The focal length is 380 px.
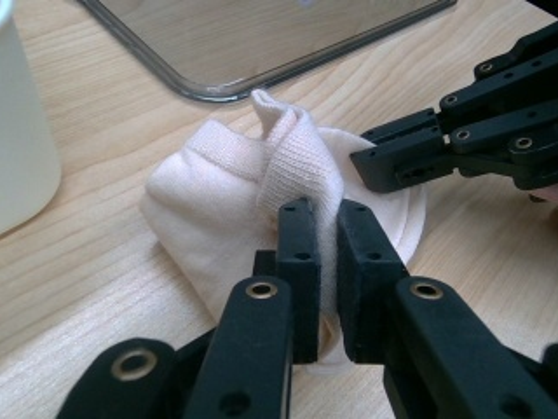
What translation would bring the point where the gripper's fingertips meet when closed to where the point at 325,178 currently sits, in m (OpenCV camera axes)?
(0.001, -0.016, -0.013)

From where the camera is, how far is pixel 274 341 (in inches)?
2.30

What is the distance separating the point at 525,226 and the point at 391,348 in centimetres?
16.6

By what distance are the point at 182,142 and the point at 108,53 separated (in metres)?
0.079

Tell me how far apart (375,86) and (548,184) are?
0.445 ft

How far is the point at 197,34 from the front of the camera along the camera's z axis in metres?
0.240

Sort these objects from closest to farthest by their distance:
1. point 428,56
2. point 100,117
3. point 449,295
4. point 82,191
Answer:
point 449,295 < point 82,191 < point 100,117 < point 428,56

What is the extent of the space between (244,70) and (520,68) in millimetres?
143

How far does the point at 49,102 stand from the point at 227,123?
87mm

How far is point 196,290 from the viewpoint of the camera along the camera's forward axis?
0.447ft

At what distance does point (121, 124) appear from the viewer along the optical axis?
18.7 cm

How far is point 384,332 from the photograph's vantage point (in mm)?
76

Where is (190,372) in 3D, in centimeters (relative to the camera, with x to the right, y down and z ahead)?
(-1.5, 2.7, 6.3)

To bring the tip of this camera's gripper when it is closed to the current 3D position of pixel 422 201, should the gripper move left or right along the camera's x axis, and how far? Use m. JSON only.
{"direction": "right", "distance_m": 0.056}

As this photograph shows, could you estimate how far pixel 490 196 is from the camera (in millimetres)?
205

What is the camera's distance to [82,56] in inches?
8.26

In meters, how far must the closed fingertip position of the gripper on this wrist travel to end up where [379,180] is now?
0.062

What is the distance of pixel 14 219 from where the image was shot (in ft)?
0.461

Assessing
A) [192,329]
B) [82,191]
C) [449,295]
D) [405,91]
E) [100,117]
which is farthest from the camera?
[405,91]

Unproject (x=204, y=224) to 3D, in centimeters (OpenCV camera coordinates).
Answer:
(-2.2, 0.4, 11.4)

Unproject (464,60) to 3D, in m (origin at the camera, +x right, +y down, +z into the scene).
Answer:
(0.142, -0.114, 0.285)

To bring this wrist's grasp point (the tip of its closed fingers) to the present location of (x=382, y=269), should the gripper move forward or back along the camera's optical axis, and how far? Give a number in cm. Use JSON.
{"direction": "back", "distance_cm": 3.8}

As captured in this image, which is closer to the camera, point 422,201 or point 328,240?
point 328,240

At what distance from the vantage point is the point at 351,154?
0.539 feet

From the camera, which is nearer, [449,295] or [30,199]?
[449,295]

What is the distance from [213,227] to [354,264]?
5.1cm

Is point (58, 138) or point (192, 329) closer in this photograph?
point (192, 329)
